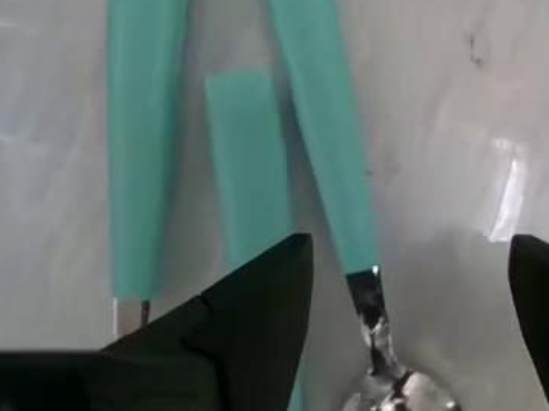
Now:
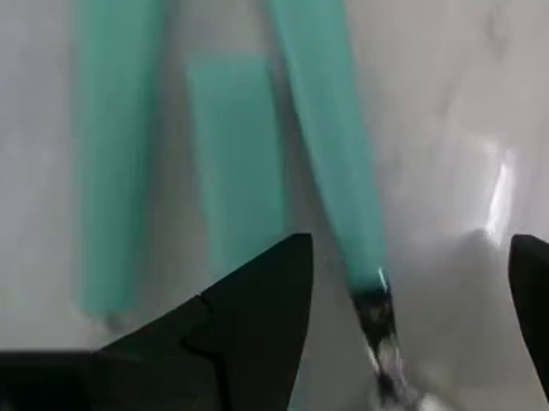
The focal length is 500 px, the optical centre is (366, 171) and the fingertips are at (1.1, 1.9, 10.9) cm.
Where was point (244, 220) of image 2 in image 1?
[255, 218]
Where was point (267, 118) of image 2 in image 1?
[273, 128]
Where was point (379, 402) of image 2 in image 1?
[377, 379]
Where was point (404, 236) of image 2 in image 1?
[399, 230]
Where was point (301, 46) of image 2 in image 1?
[305, 62]
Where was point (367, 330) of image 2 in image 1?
[362, 312]
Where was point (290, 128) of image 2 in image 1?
[294, 135]
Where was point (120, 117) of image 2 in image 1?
[143, 128]
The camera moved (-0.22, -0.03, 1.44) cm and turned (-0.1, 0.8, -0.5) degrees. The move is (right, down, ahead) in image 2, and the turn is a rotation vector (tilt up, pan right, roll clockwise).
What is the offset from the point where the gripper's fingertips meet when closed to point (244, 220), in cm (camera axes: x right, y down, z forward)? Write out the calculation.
Match in image 1: (255, 218)
Lens distortion: small
With the camera's turn undone = (255, 218) rotated by (0.1, -0.8, 0.5) degrees = (247, 216)
Parallax in y = 216 - 220 = -4 px, too small to triangulate
Depth by eye ≈ 11.5 cm
Right of the camera = (x - centre x) × depth / focal length = (244 - 366) × 11.5 / 500 = -2.8 cm
Down from the camera = (y - centre y) × depth / focal length = (220 - 171) × 11.5 / 500 = 1.1 cm
Offset = (right, down, depth) - fingertips = (-2.8, 1.1, 11.5) - (1.1, 1.9, 10.9) = (-3.9, -0.8, 0.6) cm
Is that point where the fingertips would close? maybe
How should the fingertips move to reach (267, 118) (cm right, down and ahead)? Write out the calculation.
Match in image 1: (273, 128)
Lens distortion: small
With the camera's turn undone = (273, 128) rotated by (0.1, -0.8, 0.5) degrees = (266, 126)
Parallax in y = 126 - 118 = 8 px, too small to triangulate
Depth by eye ≈ 11.8 cm
Right of the camera = (x - centre x) × depth / focal length = (267 - 366) × 11.8 / 500 = -2.3 cm
Down from the camera = (y - centre y) × depth / focal length = (118 - 171) × 11.8 / 500 = -1.3 cm
Offset = (right, down, depth) - fingertips = (-2.3, -1.3, 11.8) - (1.1, 1.9, 10.9) = (-3.4, -3.2, 0.9) cm
Is that point where the fingertips would close? no
